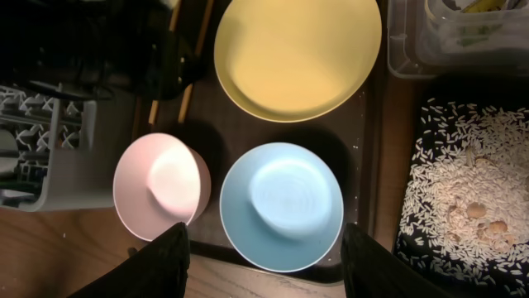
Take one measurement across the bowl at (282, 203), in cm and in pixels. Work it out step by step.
True size ≈ 12.2 cm
Edges: (281, 143), (281, 271)
Size in the image = 271 − 143 = 128 px
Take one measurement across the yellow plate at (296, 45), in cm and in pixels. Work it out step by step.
True size ≈ 17.9 cm
Edges: (215, 61), (374, 61)
Size in the image = 374 − 215 = 159 px
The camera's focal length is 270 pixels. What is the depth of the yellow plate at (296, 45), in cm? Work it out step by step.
Depth = focal length × true size ÷ size in the image = 270 × 17.9 ÷ 159 = 30.4 cm
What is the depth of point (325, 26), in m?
0.302
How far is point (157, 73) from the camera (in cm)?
24.5
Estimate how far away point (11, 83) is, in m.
0.182
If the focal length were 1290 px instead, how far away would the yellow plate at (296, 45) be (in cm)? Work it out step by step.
Depth = focal length × true size ÷ size in the image = 1290 × 17.9 ÷ 159 = 145.2 cm
